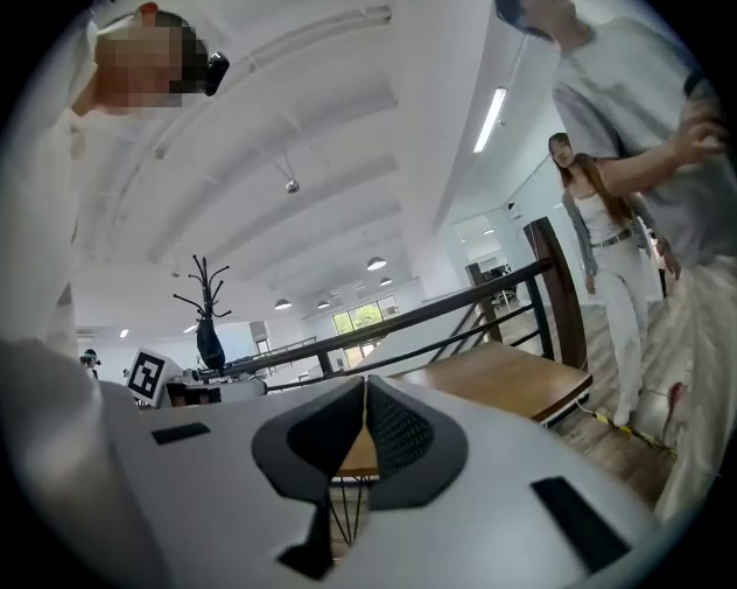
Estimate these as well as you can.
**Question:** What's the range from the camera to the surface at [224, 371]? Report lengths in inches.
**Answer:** I'd estimate 33.3 inches.

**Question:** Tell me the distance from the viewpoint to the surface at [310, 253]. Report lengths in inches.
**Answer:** It's roughly 205.6 inches from the lens.

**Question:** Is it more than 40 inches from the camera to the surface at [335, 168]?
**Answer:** yes

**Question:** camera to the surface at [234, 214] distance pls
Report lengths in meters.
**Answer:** 2.819 meters from the camera.

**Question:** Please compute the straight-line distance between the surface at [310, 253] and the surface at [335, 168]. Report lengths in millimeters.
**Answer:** Best guess: 2904 millimeters.

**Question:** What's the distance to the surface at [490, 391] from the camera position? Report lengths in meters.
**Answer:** About 0.434 meters.

